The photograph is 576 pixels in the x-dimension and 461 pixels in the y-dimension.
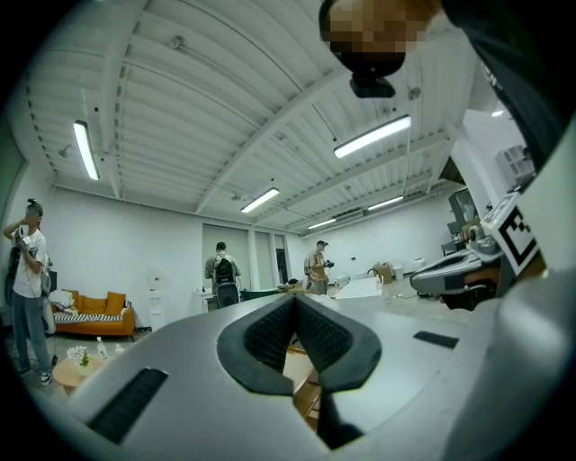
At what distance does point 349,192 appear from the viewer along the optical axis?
3578mm

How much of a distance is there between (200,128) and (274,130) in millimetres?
973

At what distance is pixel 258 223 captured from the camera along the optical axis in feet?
14.51

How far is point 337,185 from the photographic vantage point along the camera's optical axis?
2818 millimetres

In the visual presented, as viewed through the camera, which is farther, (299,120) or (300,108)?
(299,120)

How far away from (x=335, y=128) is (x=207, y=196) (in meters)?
2.63

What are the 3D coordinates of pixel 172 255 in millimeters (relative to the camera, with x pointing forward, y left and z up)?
(2463, 2701, -613)

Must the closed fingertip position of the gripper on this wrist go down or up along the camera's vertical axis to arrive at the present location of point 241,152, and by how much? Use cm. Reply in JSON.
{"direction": "up", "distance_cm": 113.5}

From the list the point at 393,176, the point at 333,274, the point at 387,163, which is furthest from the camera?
the point at 333,274

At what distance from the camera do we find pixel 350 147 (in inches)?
64.59

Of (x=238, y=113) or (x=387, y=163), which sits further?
(x=387, y=163)

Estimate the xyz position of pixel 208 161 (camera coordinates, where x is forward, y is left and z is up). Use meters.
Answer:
(1.876, 1.355, 1.083)

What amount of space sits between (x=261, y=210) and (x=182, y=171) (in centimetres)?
237.6

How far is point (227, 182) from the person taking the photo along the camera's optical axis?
2.49 metres

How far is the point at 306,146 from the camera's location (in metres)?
1.95

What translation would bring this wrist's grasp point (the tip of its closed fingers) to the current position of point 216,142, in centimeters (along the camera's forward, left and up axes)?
(147.6, 106.9, 125.9)

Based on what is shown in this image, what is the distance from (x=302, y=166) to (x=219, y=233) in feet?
9.65

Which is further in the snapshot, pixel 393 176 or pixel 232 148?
pixel 393 176

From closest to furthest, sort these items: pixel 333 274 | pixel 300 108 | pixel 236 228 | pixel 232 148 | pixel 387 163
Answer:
pixel 300 108, pixel 232 148, pixel 387 163, pixel 236 228, pixel 333 274

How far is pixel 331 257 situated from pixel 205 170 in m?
4.99

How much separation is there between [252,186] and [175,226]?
212.4 centimetres

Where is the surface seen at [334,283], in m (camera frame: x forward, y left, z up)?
(5.079, -1.692, -2.197)

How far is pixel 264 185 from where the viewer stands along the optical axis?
2.79 metres

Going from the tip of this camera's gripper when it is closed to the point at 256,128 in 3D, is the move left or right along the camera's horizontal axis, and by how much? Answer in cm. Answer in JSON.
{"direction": "left", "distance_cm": 47.6}

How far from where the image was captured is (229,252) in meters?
3.75

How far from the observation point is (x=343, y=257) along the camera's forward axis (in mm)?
5024

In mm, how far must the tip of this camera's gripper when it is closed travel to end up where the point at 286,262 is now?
4983
